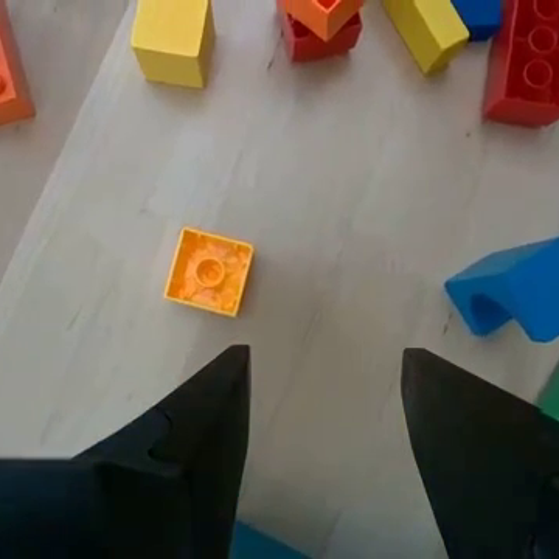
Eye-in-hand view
In the pointing direction, the distance still to close between the jaws and the small orange block located at (x=210, y=270) is 11.1 centimeters.
The horizontal offset in the image from the tool tip to the small orange block located at (x=210, y=270) is 3.6 centimeters left.
